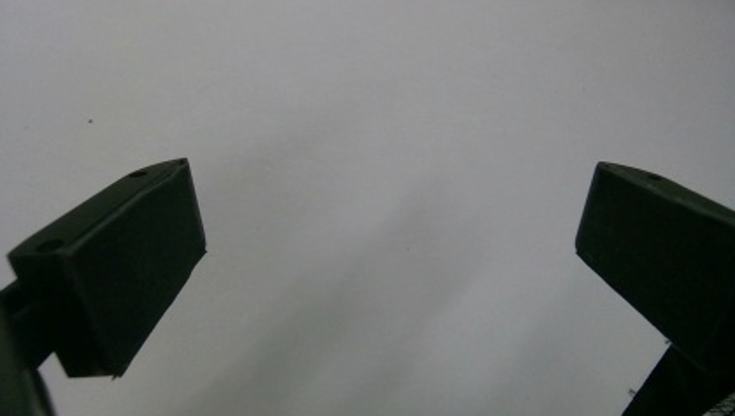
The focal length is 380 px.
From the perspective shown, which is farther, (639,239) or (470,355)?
(470,355)

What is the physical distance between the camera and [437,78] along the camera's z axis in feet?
0.710

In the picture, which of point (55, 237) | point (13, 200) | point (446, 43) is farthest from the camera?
point (446, 43)

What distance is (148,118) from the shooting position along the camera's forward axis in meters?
0.189

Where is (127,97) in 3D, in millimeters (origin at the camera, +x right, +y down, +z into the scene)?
(-123, -57, 194)

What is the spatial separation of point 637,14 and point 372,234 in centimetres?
24.7

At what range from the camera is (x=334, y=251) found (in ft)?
0.540

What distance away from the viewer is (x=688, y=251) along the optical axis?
6.1cm

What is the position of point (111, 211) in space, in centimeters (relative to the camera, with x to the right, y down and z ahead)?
(-4.3, 0.1, 6.3)

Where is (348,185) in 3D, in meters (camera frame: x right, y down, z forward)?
(-0.009, -0.011, 0.180)

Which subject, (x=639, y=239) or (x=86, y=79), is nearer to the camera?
(x=639, y=239)

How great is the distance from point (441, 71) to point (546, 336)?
5.88 inches

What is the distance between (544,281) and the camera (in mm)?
165

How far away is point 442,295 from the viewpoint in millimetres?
159

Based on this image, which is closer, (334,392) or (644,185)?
(644,185)

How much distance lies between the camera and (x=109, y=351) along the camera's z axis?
61mm

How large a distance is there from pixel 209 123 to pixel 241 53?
5.1cm

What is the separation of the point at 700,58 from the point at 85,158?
358 millimetres

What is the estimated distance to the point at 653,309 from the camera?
68 millimetres

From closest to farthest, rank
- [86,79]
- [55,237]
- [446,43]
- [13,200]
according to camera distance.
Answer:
[55,237] < [13,200] < [86,79] < [446,43]

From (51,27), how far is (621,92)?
328 mm

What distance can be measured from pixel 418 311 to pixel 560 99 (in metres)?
0.150

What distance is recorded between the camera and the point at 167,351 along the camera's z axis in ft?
0.466
